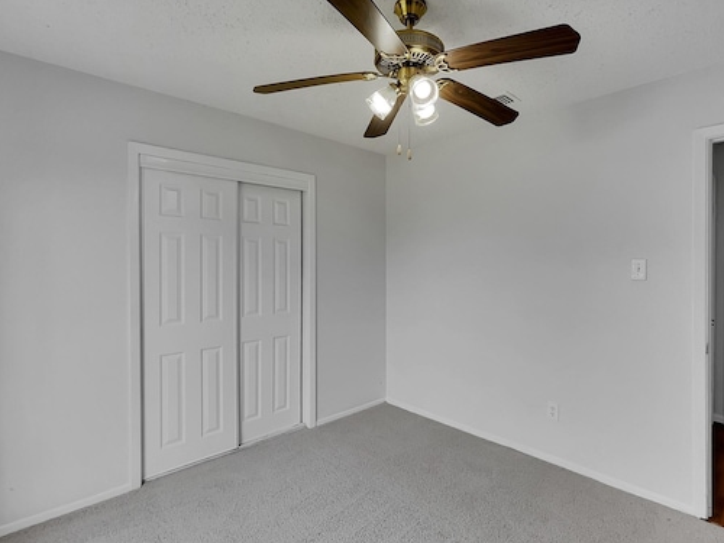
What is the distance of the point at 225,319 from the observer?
2.92 m

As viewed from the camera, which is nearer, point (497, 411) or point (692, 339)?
point (692, 339)

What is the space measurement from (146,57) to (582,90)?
96.2 inches

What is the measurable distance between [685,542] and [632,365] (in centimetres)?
91

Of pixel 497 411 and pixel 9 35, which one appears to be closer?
pixel 9 35

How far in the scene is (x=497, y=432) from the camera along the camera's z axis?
299 cm

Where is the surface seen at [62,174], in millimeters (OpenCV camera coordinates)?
(-1601, -512, 2300)

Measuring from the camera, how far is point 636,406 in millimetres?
2292

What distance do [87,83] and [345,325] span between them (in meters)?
2.37

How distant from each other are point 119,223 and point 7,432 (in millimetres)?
1212

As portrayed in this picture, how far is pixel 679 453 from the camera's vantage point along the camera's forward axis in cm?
211

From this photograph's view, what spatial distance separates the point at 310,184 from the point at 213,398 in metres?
1.79

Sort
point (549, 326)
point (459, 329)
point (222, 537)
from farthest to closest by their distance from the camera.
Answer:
point (459, 329), point (549, 326), point (222, 537)

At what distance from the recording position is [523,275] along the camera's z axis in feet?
9.38

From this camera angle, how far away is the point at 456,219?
10.9ft

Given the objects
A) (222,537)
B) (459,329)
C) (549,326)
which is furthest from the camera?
(459,329)

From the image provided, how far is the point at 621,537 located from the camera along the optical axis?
6.11ft

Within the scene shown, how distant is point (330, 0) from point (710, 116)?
2119mm

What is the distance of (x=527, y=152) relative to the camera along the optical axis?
9.40ft

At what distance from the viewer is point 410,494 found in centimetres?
231

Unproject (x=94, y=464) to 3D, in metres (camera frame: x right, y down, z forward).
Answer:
(-1.53, 1.12, 2.35)

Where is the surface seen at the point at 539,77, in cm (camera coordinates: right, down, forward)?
(100, -108, 228)
